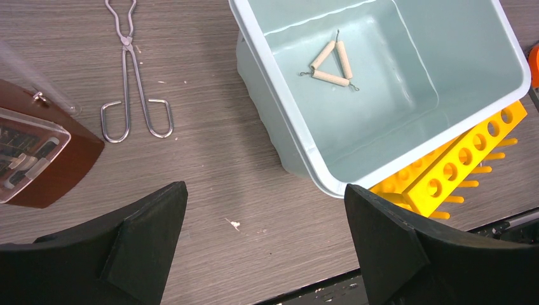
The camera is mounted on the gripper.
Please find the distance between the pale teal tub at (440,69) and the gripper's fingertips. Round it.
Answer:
It measures 0.36 m.
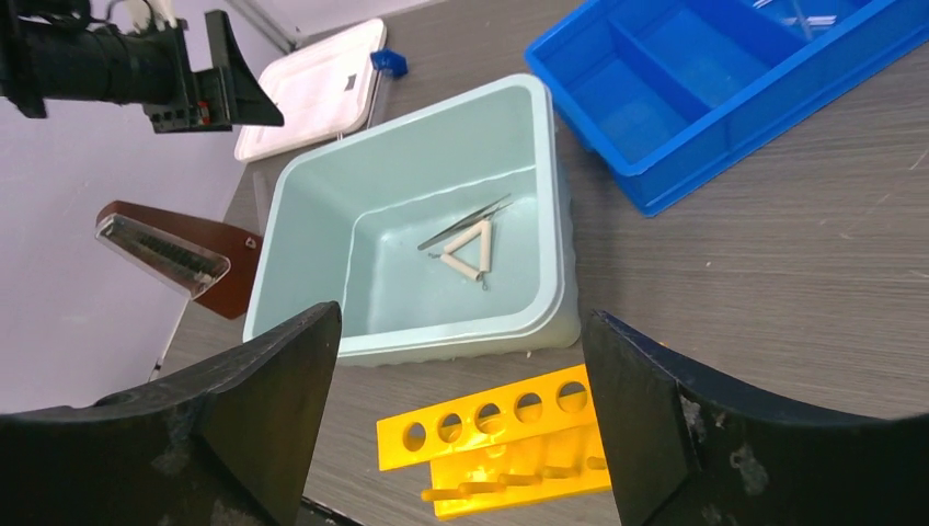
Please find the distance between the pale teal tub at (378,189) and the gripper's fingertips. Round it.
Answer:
It measures 0.39 m.
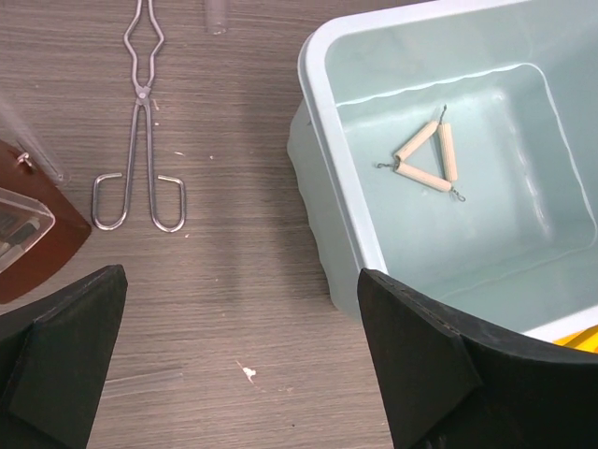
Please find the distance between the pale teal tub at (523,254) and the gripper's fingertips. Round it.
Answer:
It measures 0.36 m.
